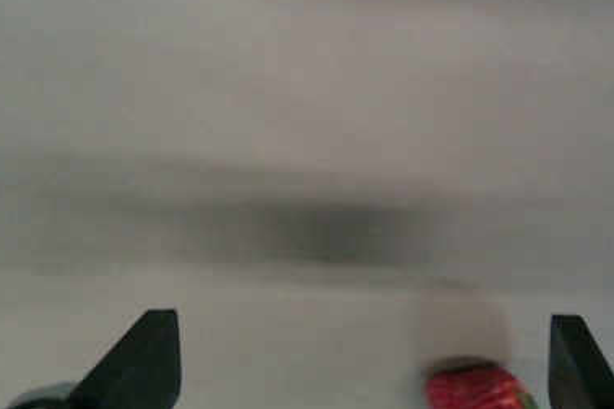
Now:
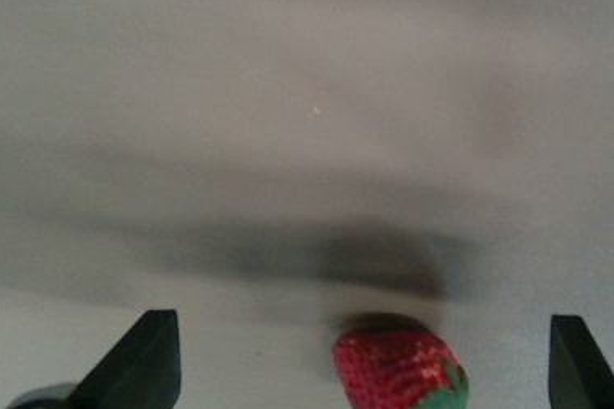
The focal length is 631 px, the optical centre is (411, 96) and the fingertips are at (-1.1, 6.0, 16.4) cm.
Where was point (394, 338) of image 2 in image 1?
[475, 376]
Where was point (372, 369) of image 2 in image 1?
[461, 402]
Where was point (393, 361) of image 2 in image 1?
[477, 394]
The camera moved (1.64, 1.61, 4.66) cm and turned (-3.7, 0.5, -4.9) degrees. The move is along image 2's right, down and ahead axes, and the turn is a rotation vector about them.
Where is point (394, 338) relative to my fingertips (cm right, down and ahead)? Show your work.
Match in image 1: (475, 376)
Lens distortion: small
With the camera's turn undone = (475, 376) rotated by (3.7, -0.5, 4.9) degrees = (446, 332)
Parallax in x = 446 - 394 = 52 px
Pixels from centre = 446 - 411 = 35 px
Depth = (focal length × move right - pixels from centre × move ahead) / parallax = (631 × 1.64 - 35 × 4.66) / 52 = (1034.84 - 163.1) / 52 = 871.74 / 52 = 16.8 cm
Right of the camera = (x - centre x) × depth / focal length = (394 - 411) × 16.8 / 631 = -0.5 cm
Down from the camera = (y - centre y) × depth / focal length = (338 - 96) × 16.8 / 631 = 6.4 cm
From the fingertips = (right, down, depth) - fingertips = (-0.5, 6.4, 16.8) - (-1.1, 6.0, 16.4) = (0.6, 0.4, 0.4) cm
If I closed now, would that point be between the fingertips? yes
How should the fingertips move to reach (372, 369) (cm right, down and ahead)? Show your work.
Match in image 1: (461, 402)
Lens distortion: small
With the camera's turn undone = (461, 402) rotated by (3.7, -0.5, 4.9) degrees = (430, 356)
Parallax in x = 430 - 372 = 58 px
Pixels from centre = 430 - 411 = 19 px
Depth = (focal length × move right - pixels from centre × move ahead) / parallax = (631 × 1.64 - 19 × 4.66) / 58 = (1034.84 - 88.54) / 58 = 946.3 / 58 = 16.3 cm
Right of the camera = (x - centre x) × depth / focal length = (372 - 411) × 16.3 / 631 = -1.0 cm
Down from the camera = (y - centre y) × depth / focal length = (369 - 96) × 16.3 / 631 = 7.1 cm
From the fingertips = (right, down, depth) - fingertips = (-1.0, 7.1, 16.3) - (-1.1, 6.0, 16.4) = (0.1, 1.1, -0.1) cm
If I closed now, would that point be between the fingertips? maybe
